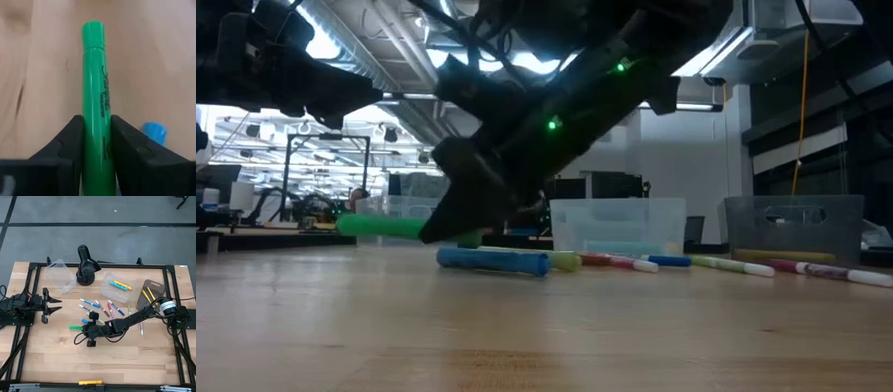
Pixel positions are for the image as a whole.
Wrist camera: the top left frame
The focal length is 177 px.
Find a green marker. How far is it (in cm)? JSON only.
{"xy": [95, 93], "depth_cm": 10.2}
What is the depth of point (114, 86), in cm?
16.3
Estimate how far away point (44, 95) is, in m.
0.14
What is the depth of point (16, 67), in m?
0.15
